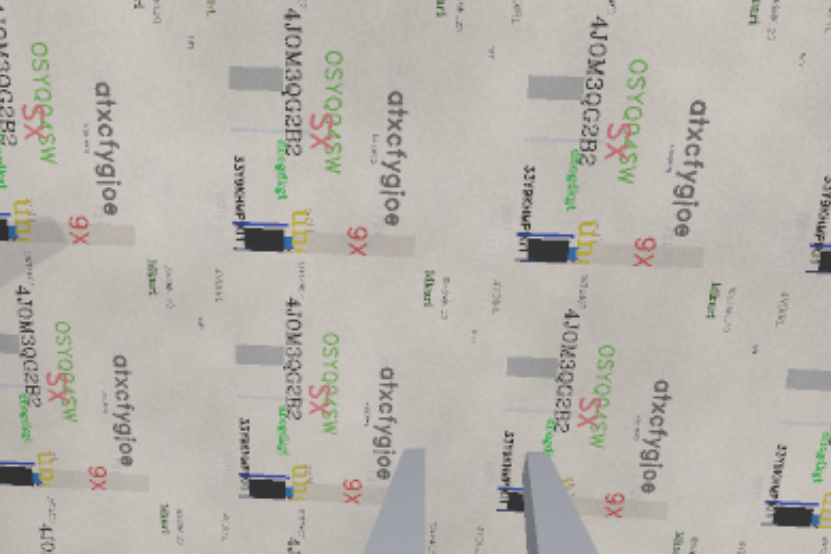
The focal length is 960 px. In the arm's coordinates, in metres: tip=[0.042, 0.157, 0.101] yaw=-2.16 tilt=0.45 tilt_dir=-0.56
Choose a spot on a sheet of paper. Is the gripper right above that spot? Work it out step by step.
Sheet of paper: pixel (457, 239)
Spot straight below the gripper: (458, 282)
Offset right in the picture ≈ -0.001 m
Offset up in the picture ≈ 0.009 m
Picture right, in the arm's axes = (cos(yaw), sin(yaw)) = (cos(-2.16), sin(-2.16)) = (-0.556, -0.831)
Picture up, in the arm's axes = (-sin(yaw), cos(yaw)) = (0.831, -0.556)
Move = offset right × picture right + offset up × picture up = -0.001 × (-0.556, -0.831) + 0.009 × (0.831, -0.556) = (0.008, -0.004) m
Goal = tip + move = (0.042, 0.157) + (0.008, -0.004) = (0.050, 0.153) m
Length of the move = √(0.008² + (-0.004)²) = 0.009 m
Lined up (within 0.02 m)? 0.009 < 0.02, so yes
